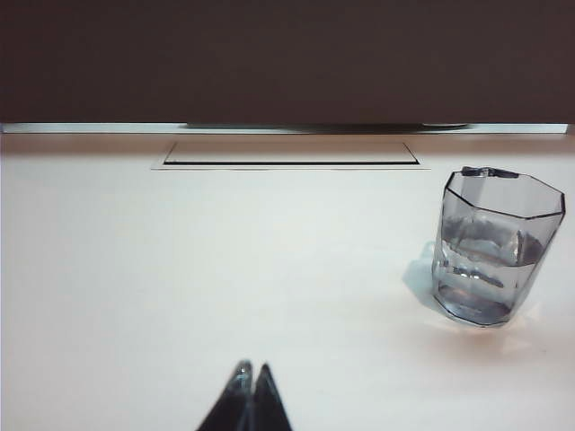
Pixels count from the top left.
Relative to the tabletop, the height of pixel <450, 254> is 5.6 centimetres.
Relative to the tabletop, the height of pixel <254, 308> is 0.0 centimetres.
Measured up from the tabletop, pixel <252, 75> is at 10.0 centimetres.
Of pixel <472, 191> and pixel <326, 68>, pixel <472, 191> is lower.
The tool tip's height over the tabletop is 15.1 centimetres.
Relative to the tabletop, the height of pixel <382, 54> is 13.2 centimetres.
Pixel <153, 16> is 18.2 centimetres above the tabletop.
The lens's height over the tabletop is 23.2 centimetres.
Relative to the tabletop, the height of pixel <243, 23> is 17.4 centimetres.
